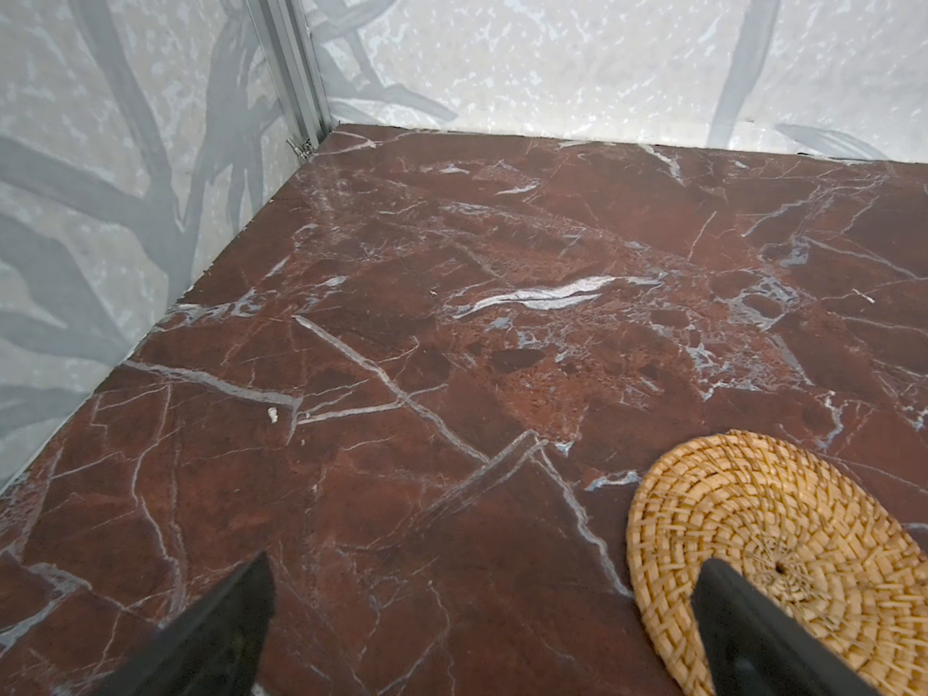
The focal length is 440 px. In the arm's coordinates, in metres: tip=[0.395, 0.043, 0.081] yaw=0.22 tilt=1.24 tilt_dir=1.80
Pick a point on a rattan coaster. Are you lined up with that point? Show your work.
Rattan coaster: at (807, 540)
Where the gripper would land if lowered vertically: (488, 662)
Offset right in the picture ≈ 0.119 m
Offset up in the picture ≈ 0.032 m
Picture right, in the arm's axes = (cos(yaw), sin(yaw)) = (cos(0.22), sin(0.22)) = (0.976, 0.218)
Picture up, in the arm's axes = (-sin(yaw), cos(yaw)) = (-0.218, 0.976)
Move = offset right × picture right + offset up × picture up = 0.119 × (0.976, 0.218) + 0.032 × (-0.218, 0.976) = (0.109, 0.057) m
New position = tip + move = (0.395, 0.043) + (0.109, 0.057) = (0.504, 0.100) m
Length of the move = √(0.109² + 0.057²) = 0.123 m
Lined up (within 0.02 m)? 0.123 ≥ 0.02, so no
